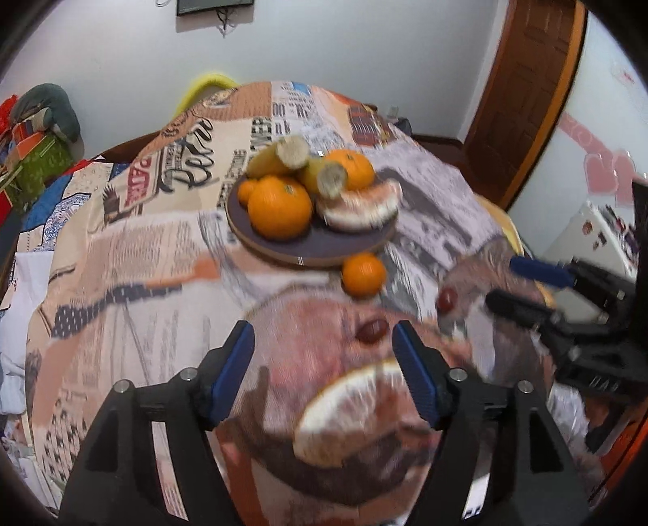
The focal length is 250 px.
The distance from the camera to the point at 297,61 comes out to 1091 mm.
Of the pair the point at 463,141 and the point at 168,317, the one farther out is the point at 463,141.
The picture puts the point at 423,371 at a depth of 78 mm.
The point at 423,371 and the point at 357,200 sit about 208 mm from each other.
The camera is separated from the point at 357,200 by 258 mm.
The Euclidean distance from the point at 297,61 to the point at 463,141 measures 1683 mm.
